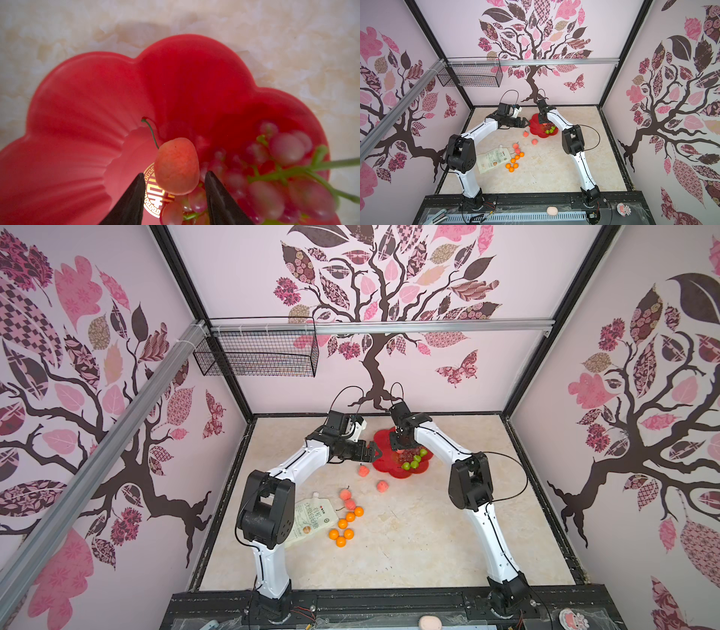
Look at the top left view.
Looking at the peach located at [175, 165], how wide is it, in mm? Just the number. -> 37
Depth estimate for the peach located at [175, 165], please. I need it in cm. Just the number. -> 9.8
